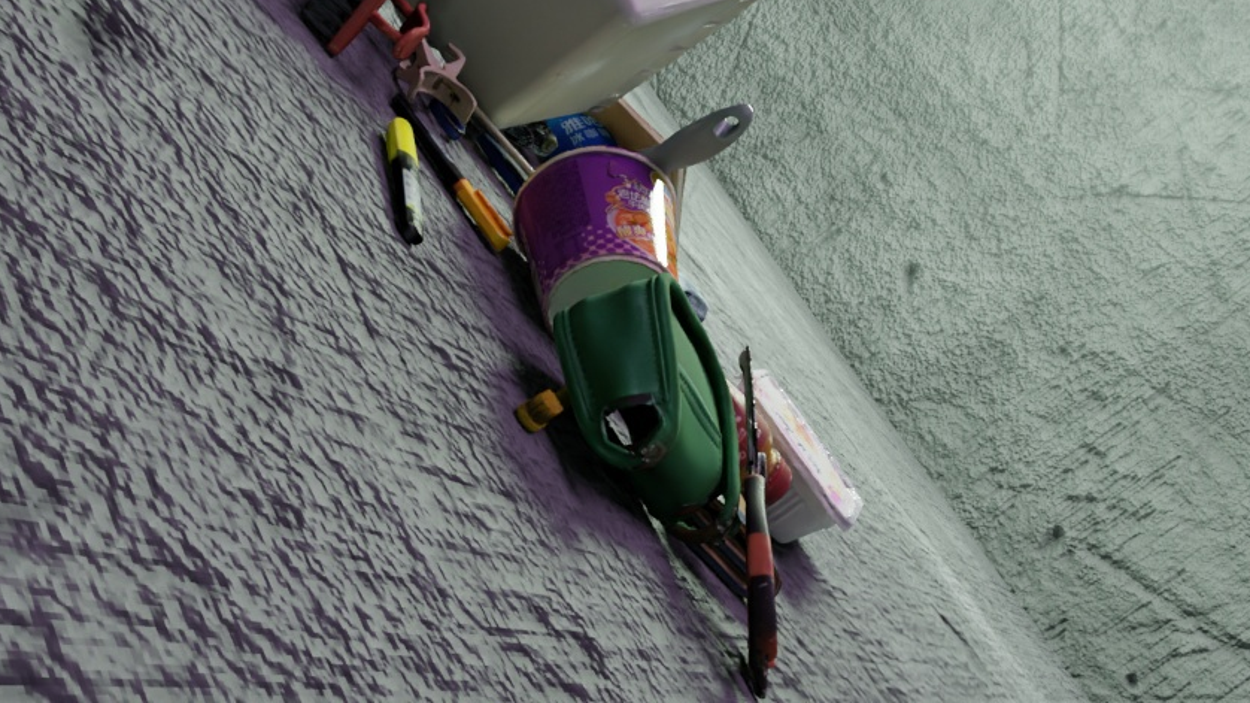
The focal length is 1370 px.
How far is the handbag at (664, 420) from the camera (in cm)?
73.8
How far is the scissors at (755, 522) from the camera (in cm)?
77.6
